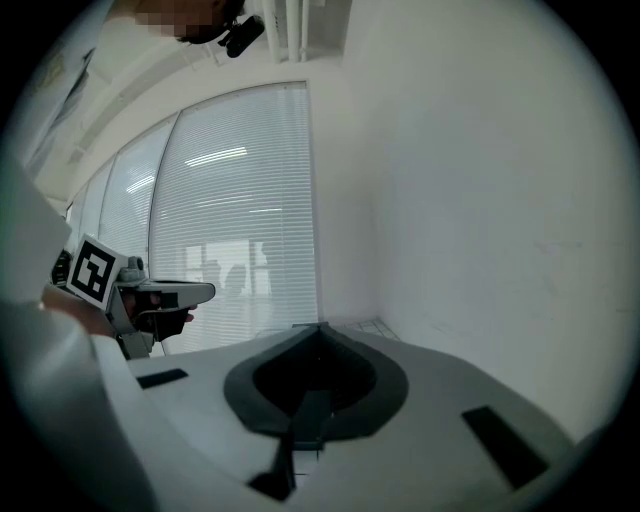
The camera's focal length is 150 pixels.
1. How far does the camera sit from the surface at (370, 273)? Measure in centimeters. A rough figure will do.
69 cm
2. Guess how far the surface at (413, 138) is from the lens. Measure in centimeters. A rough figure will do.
34 cm
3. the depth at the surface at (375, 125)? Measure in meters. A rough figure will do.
0.55 m
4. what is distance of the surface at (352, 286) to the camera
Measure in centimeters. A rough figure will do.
69 cm
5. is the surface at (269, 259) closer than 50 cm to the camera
Nope
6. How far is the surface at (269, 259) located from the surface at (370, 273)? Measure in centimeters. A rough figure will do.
48 cm
